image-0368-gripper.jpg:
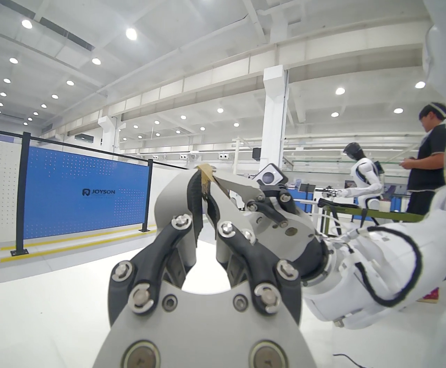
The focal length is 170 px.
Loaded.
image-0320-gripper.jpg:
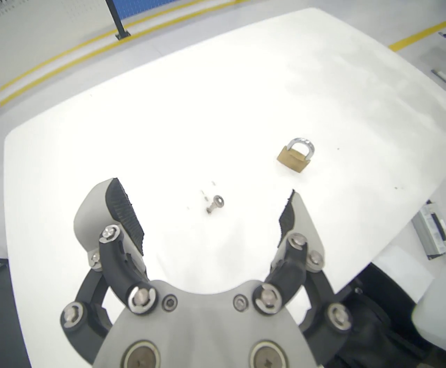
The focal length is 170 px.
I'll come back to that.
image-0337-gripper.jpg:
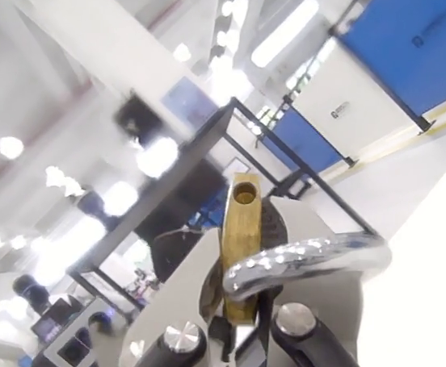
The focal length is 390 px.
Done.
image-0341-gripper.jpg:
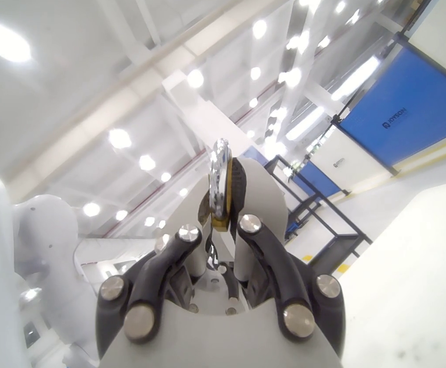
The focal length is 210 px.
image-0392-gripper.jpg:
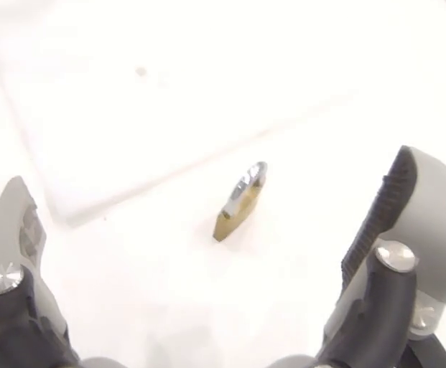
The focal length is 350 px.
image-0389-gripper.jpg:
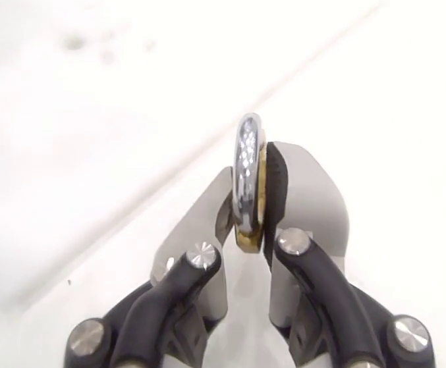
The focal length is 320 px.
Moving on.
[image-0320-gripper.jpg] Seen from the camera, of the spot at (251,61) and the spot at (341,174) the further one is the spot at (251,61).
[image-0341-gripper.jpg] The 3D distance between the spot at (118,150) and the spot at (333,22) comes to 14 feet.
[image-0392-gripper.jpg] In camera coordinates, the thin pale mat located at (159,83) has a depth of 1 foot.
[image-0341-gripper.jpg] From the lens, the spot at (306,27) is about 11 feet away.
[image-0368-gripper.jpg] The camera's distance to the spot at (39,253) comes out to 5 feet.
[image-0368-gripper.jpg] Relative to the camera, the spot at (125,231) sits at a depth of 8 feet.
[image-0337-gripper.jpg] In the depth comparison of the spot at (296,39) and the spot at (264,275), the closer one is the spot at (264,275).
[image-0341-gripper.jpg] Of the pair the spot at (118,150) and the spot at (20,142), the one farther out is the spot at (118,150).
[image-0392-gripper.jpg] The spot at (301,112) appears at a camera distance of 1 foot.
